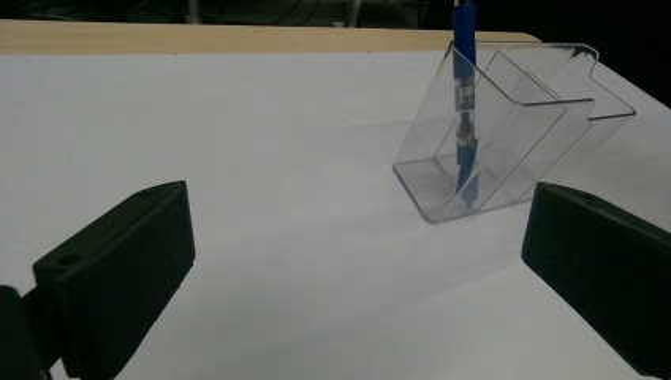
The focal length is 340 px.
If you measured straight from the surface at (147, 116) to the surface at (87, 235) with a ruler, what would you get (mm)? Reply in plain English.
Going straight from the surface at (147, 116) to the surface at (87, 235) covers 213 millimeters.

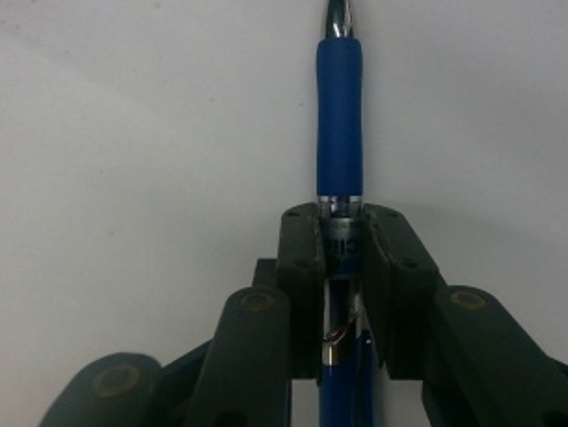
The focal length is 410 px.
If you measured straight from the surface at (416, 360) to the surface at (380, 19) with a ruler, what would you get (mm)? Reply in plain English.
Going straight from the surface at (416, 360) to the surface at (380, 19) covers 82 millimeters.

